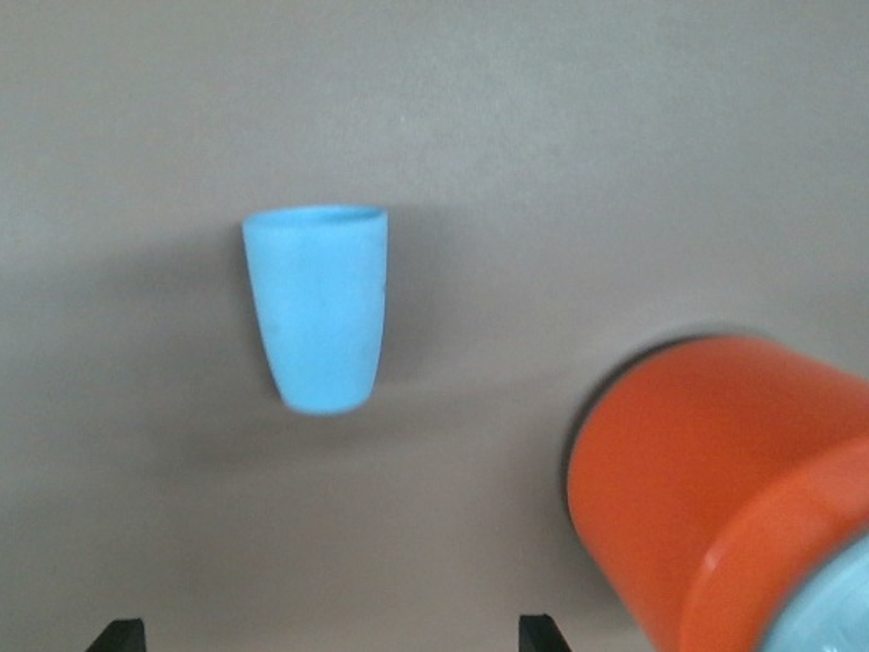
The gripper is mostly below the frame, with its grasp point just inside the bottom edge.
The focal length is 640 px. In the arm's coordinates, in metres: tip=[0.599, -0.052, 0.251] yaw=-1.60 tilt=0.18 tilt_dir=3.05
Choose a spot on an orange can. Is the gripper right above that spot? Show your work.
Orange can: pixel (733, 459)
Spot straight below the gripper: (356, 395)
Gap right in the image ≈ 0.168 m
Gap up in the image ≈ -0.004 m
Image right, in the arm's axes = (cos(yaw), sin(yaw)) = (cos(-1.60), sin(-1.60)) = (-0.029, -1.000)
Image up, in the arm's axes = (-sin(yaw), cos(yaw)) = (1.000, -0.029)
Move = gap right · image right + gap up · image up = 0.168 · (-0.029, -1.000) + (-0.004) · (1.000, -0.029) = (-0.009, -0.168) m
New position = tip + move = (0.599, -0.052) + (-0.009, -0.168) = (0.590, -0.220) m
Length of the move = √((-0.009)² + (-0.168)²) = 0.168 m
Lined up (within 0.02 m)? 0.168 ≥ 0.02, so no
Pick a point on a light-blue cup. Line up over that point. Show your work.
Light-blue cup: pixel (315, 258)
Spot straight below the gripper: (356, 395)
Gap right in the image ≈ -0.018 m
Gap up in the image ≈ 0.078 m
Image right, in the arm's axes = (cos(yaw), sin(yaw)) = (cos(-1.60), sin(-1.60)) = (-0.029, -1.000)
Image up, in the arm's axes = (-sin(yaw), cos(yaw)) = (1.000, -0.029)
Move = gap right · image right + gap up · image up = -0.018 · (-0.029, -1.000) + 0.078 · (1.000, -0.029) = (0.079, 0.016) m
New position = tip + move = (0.599, -0.052) + (0.079, 0.016) = (0.678, -0.036) m
Length of the move = √(0.079² + 0.016²) = 0.081 m
Already lined up (within 0.02 m)? 0.081 ≥ 0.02, so no
